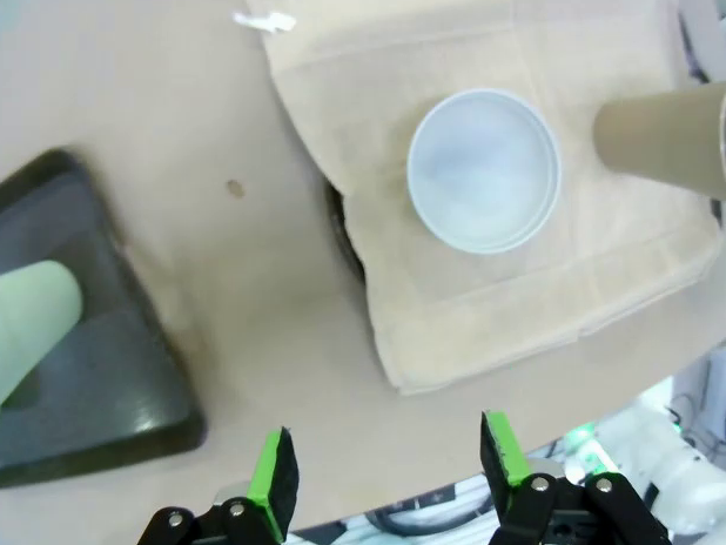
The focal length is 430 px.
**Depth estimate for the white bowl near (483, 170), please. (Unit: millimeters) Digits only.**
309

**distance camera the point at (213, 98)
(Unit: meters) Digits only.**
0.296

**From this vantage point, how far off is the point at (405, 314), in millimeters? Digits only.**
339

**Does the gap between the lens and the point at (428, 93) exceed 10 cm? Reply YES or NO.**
YES

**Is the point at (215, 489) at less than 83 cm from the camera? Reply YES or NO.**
YES

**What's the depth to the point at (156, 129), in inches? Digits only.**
11.5

